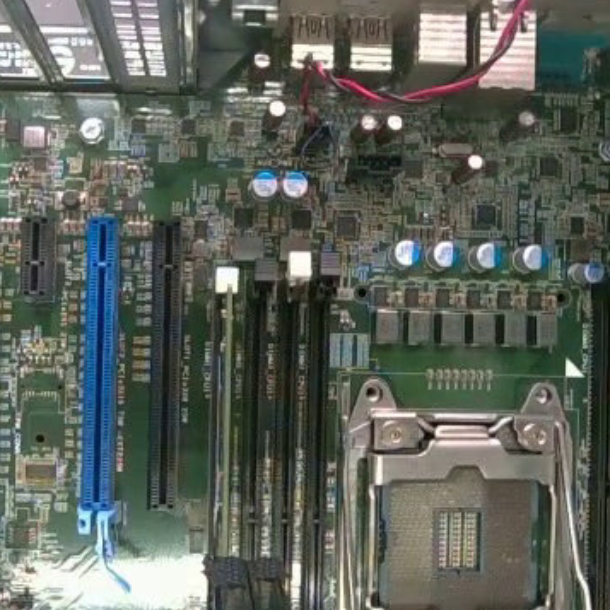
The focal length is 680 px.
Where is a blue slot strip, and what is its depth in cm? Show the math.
Location: (101, 299)
Endpoints: (95, 524), (106, 218)
Span in pixels = sqrt((106 - 95)^2 + (524 - 218)^2) = 306 px
Physical span ≈ 9.5 cm
Depth = focal length * physical span / span in pixels = 680 * 9.5 / 306 = 21.1 cm
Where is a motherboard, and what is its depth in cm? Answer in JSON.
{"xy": [98, 337], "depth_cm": 21.1}
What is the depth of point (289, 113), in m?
0.221
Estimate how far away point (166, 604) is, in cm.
21.7
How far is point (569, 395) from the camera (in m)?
0.222
